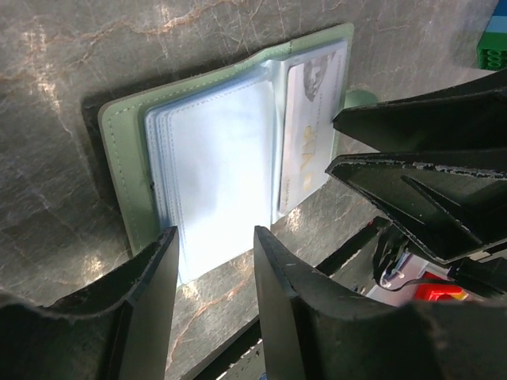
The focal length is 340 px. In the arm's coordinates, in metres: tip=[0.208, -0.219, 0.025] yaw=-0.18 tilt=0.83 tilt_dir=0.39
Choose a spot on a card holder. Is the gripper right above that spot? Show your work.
Card holder: pixel (201, 186)
Where the gripper would land: (199, 223)
Error right in the picture ≈ 0.001 m
Error up in the picture ≈ 0.019 m
Picture right, in the arm's axes = (cos(yaw), sin(yaw)) = (cos(-0.18), sin(-0.18)) = (0.984, -0.179)
Picture up, in the arm's axes = (-sin(yaw), cos(yaw)) = (0.179, 0.984)
Move = error right × picture right + error up × picture up = 0.001 × (0.984, -0.179) + 0.019 × (0.179, 0.984) = (0.004, 0.019) m
Target = tip + move = (0.208, -0.219) + (0.004, 0.019) = (0.212, -0.200) m
Length of the move = √(0.004² + 0.019²) = 0.019 m
Lined up (within 0.02 m)? 0.019 < 0.02, so yes
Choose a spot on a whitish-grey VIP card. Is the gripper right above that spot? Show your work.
Whitish-grey VIP card: pixel (316, 75)
Where the gripper would land: (199, 223)
Error right in the picture ≈ 0.078 m
Error up in the picture ≈ 0.058 m
Picture right, in the arm's axes = (cos(yaw), sin(yaw)) = (cos(-0.18), sin(-0.18)) = (0.984, -0.179)
Picture up, in the arm's axes = (-sin(yaw), cos(yaw)) = (0.179, 0.984)
Move = error right × picture right + error up × picture up = 0.078 × (0.984, -0.179) + 0.058 × (0.179, 0.984) = (0.087, 0.043) m
Target = tip + move = (0.208, -0.219) + (0.087, 0.043) = (0.295, -0.176) m
Length of the move = √(0.087² + 0.043²) = 0.097 m
Lined up (within 0.02 m)? 0.097 ≥ 0.02, so no
